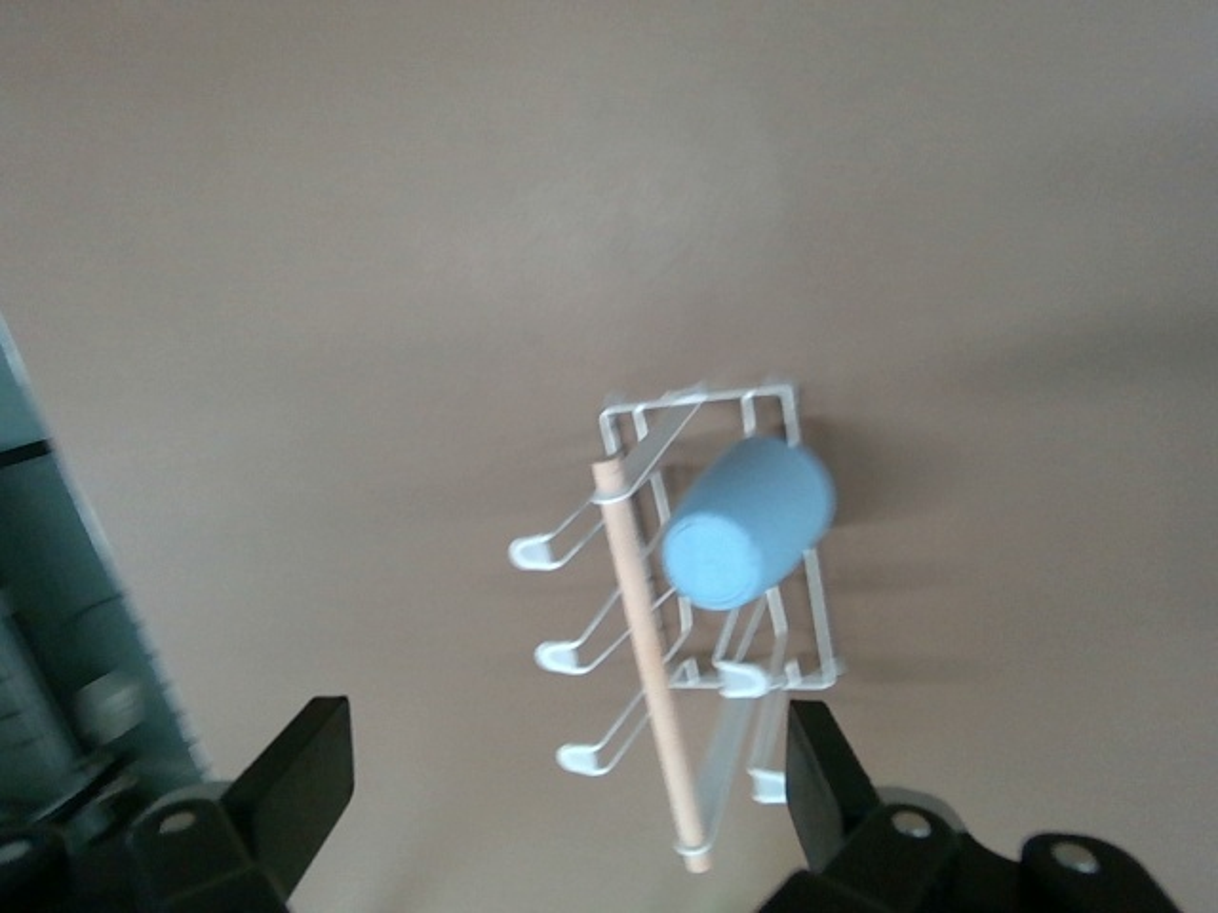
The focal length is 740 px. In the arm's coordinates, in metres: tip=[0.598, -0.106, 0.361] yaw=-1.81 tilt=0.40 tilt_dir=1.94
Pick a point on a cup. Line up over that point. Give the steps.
Cup: at (745, 525)
Where the gripper would land: (777, 398)
Gap right in the image ≈ 0.005 m (measured in the arm's xy plane; from this camera angle, the point appears left of the landing spot)
Gap up in the image ≈ -0.029 m
Image right, in the arm's axes = (cos(yaw), sin(yaw)) = (cos(-1.81), sin(-1.81)) = (-0.237, -0.972)
Image up, in the arm's axes = (-sin(yaw), cos(yaw)) = (0.972, -0.237)
Move = gap right × image right + gap up × image up = 0.005 × (-0.237, -0.972) + (-0.029) × (0.972, -0.237) = (-0.029, 0.002) m
Goal = tip + move = (0.598, -0.106) + (-0.029, 0.002) = (0.569, -0.104) m
Distance to move = √((-0.029)² + 0.002²) = 0.029 m
Lined up before moving (within 0.02 m)? 0.029 ≥ 0.02, so no
